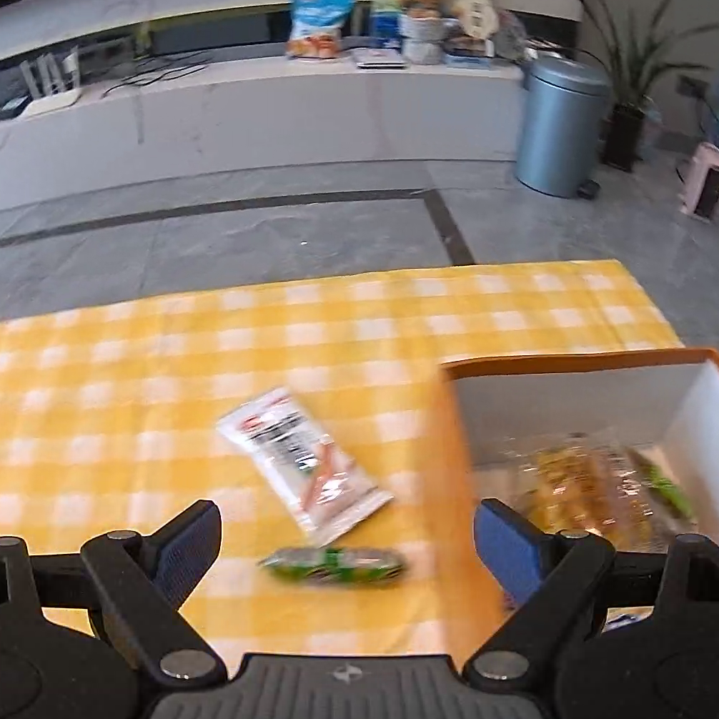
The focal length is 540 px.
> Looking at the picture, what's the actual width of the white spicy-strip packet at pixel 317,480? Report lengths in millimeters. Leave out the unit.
54
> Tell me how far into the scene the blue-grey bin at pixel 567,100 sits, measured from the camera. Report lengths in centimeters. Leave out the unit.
122.9
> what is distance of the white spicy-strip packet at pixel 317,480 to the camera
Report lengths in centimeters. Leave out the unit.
36.1
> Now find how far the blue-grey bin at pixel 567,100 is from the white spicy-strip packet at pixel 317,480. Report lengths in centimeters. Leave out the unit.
135.6
